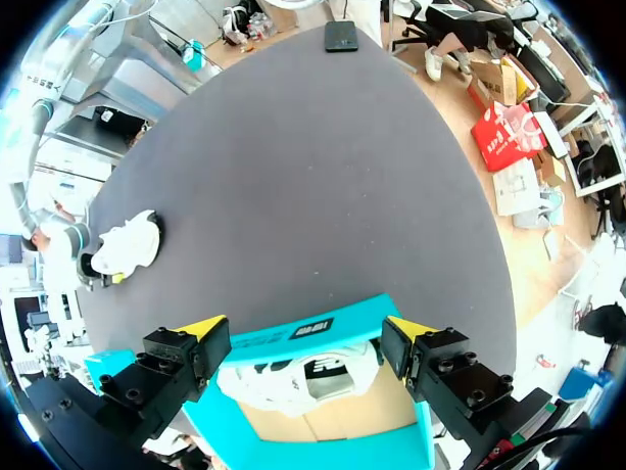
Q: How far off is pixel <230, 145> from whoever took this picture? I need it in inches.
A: 15.6 inches
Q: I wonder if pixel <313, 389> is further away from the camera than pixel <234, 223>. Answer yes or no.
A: no
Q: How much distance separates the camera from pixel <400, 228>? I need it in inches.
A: 12.4 inches
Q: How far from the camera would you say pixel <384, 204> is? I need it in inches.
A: 12.8 inches
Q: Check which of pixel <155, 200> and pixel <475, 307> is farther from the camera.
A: pixel <155, 200>
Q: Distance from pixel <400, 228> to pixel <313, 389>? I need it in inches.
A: 11.0 inches
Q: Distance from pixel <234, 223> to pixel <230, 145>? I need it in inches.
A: 6.5 inches
